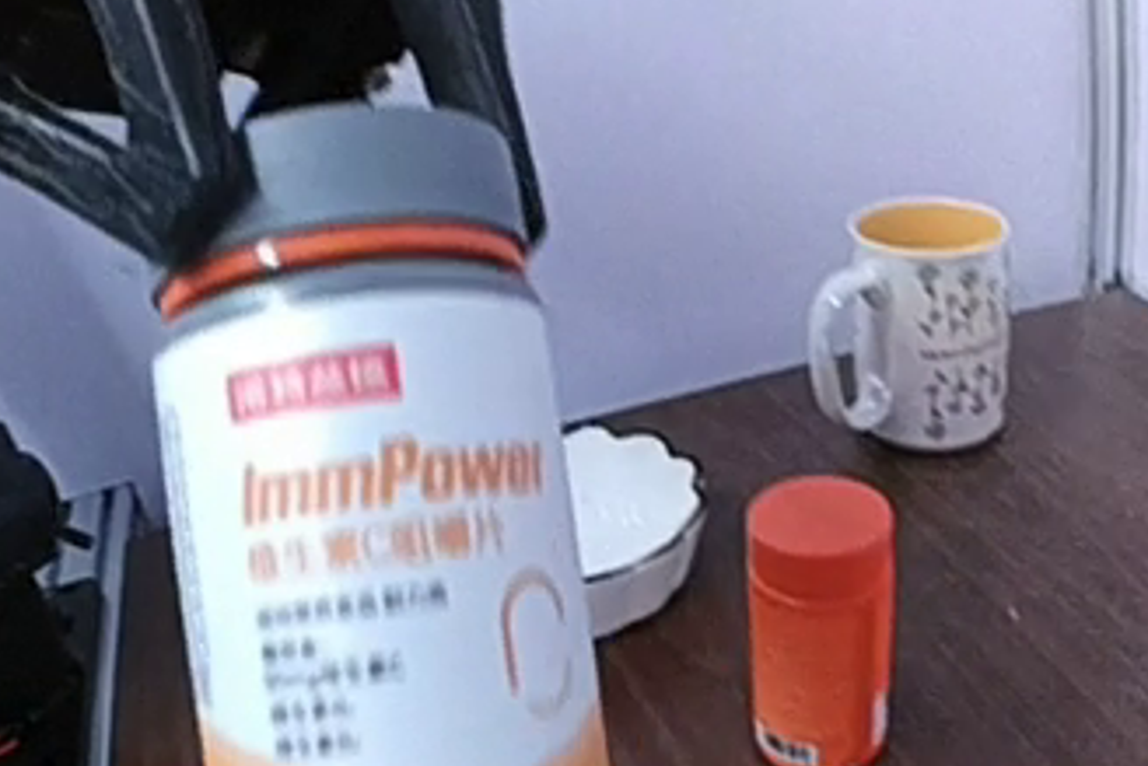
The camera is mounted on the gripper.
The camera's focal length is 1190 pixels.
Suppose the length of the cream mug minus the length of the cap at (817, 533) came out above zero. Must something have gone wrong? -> No.
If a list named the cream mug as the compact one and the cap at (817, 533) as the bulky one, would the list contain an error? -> Yes.
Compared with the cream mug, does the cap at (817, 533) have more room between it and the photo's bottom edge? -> No.
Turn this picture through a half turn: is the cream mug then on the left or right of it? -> Left.
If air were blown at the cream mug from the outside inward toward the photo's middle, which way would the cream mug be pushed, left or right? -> Left.
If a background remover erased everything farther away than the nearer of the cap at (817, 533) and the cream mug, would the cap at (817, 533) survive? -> Yes.
